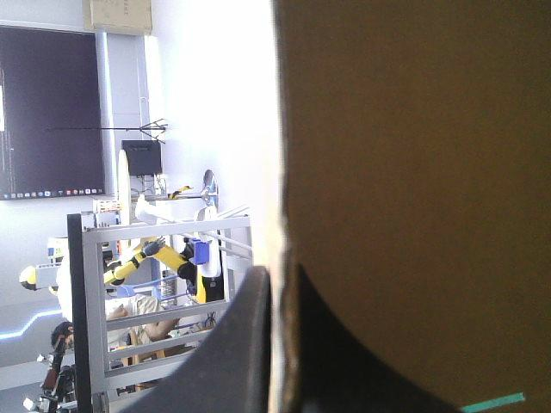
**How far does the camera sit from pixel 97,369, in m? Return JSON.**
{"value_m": 1.194}

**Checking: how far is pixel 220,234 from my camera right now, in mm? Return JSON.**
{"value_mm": 1950}

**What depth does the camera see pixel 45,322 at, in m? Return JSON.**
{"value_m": 3.088}

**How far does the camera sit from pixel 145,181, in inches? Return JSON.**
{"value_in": 134.1}

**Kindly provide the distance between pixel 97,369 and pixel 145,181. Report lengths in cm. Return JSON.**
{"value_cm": 233.9}

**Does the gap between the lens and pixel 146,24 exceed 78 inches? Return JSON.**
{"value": true}

